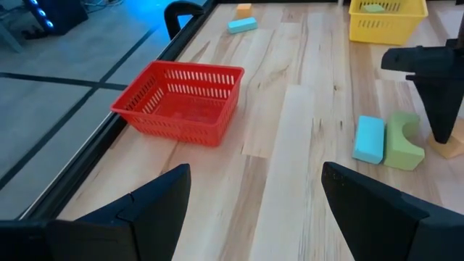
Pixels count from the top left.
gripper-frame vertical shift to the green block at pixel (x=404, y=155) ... 50 mm down
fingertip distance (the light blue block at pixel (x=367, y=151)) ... 206 mm
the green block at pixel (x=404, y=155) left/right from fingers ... 169 mm right
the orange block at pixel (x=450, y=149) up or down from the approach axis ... Down
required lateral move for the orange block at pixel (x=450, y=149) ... Right
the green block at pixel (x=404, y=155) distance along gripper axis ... 127 mm
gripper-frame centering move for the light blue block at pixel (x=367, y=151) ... 139 mm right, then 54 mm down
